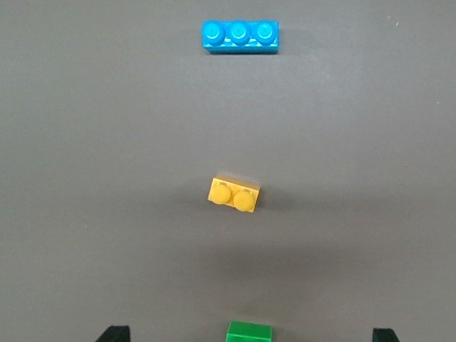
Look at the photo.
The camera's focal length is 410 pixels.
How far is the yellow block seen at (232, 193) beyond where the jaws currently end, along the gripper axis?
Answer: 14.7 inches.
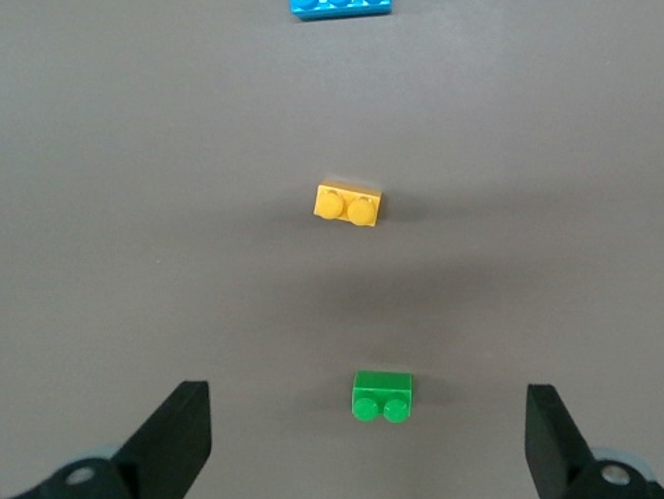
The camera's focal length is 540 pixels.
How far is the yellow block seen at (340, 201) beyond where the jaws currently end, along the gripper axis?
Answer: 14.3 inches.
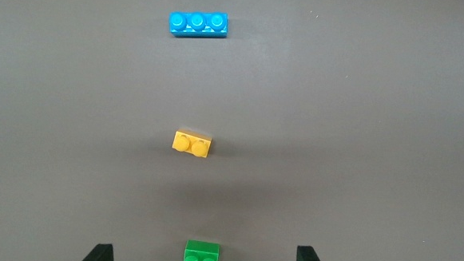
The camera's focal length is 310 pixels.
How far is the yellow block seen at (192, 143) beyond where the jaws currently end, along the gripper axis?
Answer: 14.7 inches.
